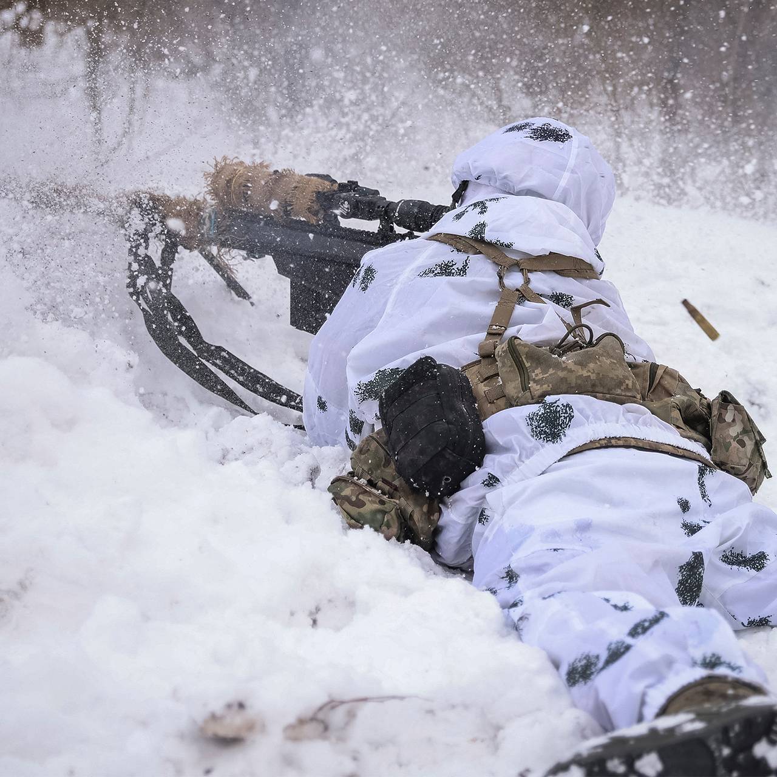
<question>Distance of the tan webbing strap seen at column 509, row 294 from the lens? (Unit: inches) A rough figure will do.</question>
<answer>approx. 60 inches</answer>
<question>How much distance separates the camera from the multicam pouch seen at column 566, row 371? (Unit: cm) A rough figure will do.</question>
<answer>approx. 139 centimeters</answer>
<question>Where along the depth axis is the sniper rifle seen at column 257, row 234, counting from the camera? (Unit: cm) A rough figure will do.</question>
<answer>approx. 207 centimeters</answer>
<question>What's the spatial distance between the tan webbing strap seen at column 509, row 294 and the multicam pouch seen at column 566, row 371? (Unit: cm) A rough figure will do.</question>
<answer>approx. 18 centimeters</answer>
